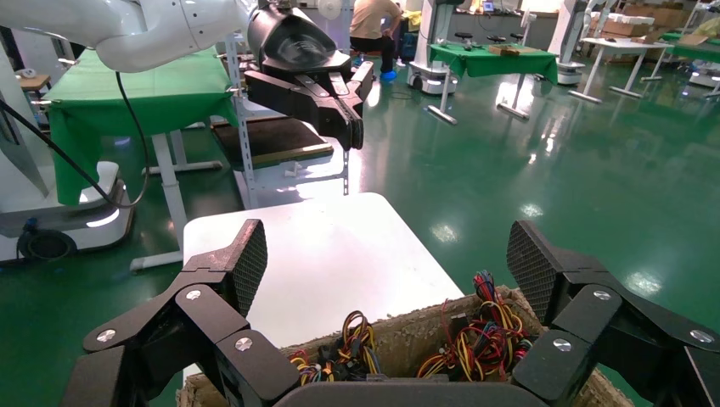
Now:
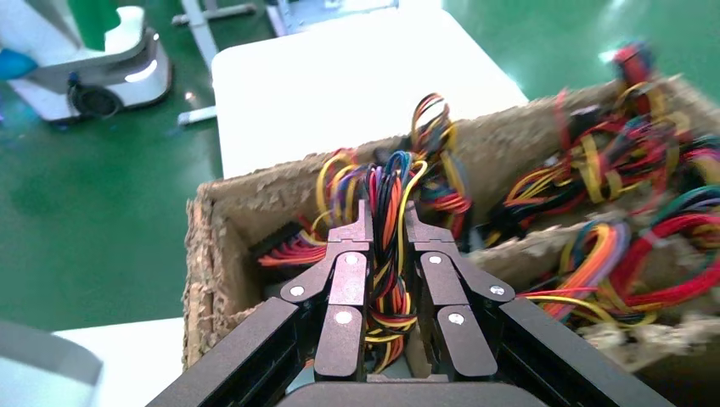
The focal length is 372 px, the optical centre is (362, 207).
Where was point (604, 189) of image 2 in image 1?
[476, 372]
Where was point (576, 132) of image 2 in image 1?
[456, 330]
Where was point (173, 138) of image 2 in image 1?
[120, 282]
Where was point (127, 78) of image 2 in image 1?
[87, 224]
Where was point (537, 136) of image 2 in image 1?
[432, 330]
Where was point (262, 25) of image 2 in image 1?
[227, 180]
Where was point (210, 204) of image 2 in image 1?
[194, 392]
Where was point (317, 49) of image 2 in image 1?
[276, 223]
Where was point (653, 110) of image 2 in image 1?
[500, 317]
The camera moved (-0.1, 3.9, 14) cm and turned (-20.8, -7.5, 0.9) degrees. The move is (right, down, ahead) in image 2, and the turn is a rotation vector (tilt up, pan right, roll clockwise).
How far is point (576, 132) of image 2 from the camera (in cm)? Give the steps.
Match in image 1: (456, 330)
Lens distortion: small
Without the rotation = (456, 330) rotated by (20.8, 7.5, -0.9) degrees = (505, 191)
Shift in x = 505 - 576 = -71 px
Pixels from centre = 505 - 362 = 143 px
Depth = (focal length * move right - pixels from centre * move ahead) / shift = (372 * (-0.1) - 143 * 14) / (-71) = (-37.2 - 2002) / (-71) = -2039.2 / (-71) = 28.7 cm
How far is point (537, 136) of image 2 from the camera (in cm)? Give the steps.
Match in image 1: (432, 330)
Lens distortion: small
Without the rotation = (432, 330) rotated by (20.8, 7.5, -0.9) degrees = (480, 191)
Shift in x = 480 - 537 = -57 px
Pixels from centre = 480 - 362 = 118 px
Depth = (focal length * move right - pixels from centre * move ahead) / shift = (372 * (-0.1) - 118 * 14) / (-57) = (-37.2 - 1652) / (-57) = -1689.2 / (-57) = 29.6 cm
